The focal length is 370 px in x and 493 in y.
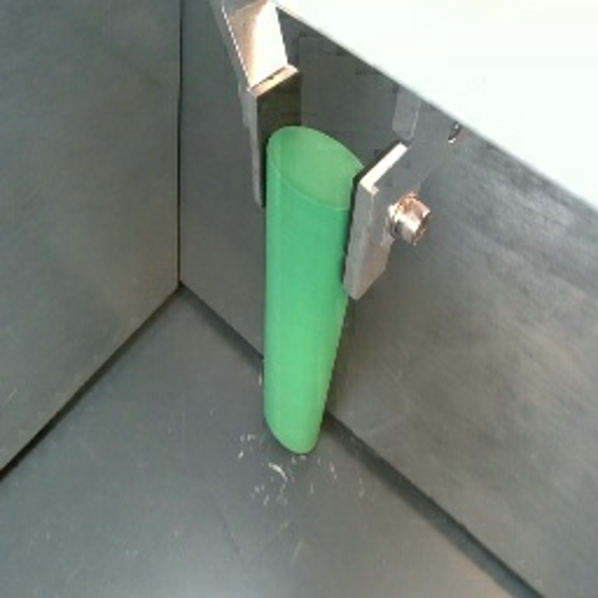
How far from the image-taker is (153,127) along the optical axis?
284mm

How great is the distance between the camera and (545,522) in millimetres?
194

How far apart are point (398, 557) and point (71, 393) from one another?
0.22 m

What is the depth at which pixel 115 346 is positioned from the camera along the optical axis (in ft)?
0.86

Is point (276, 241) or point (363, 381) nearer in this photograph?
point (276, 241)

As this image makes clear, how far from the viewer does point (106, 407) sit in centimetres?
24.9

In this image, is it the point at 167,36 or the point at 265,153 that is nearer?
the point at 265,153

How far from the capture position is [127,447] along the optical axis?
0.775 feet

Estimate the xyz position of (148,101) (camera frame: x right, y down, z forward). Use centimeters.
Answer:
(-11.2, -11.7, 28.2)

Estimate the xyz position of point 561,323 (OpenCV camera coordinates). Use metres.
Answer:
(0.145, 0.009, 0.194)

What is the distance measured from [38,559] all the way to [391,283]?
23.6 centimetres

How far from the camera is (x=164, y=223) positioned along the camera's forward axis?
287 millimetres

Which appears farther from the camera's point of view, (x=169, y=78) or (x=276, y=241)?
(x=169, y=78)

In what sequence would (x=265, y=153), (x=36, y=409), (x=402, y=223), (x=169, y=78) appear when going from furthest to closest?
1. (x=169, y=78)
2. (x=36, y=409)
3. (x=265, y=153)
4. (x=402, y=223)

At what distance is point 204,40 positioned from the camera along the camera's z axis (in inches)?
11.47

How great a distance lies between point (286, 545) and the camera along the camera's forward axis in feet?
0.70

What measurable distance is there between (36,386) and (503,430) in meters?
0.28

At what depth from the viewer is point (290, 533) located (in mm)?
215

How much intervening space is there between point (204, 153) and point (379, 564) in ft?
0.81

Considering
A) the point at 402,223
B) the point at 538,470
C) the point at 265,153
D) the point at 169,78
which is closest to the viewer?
the point at 402,223

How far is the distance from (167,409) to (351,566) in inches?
5.50

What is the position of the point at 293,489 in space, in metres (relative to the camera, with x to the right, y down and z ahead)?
(0.001, 0.088, 0.228)
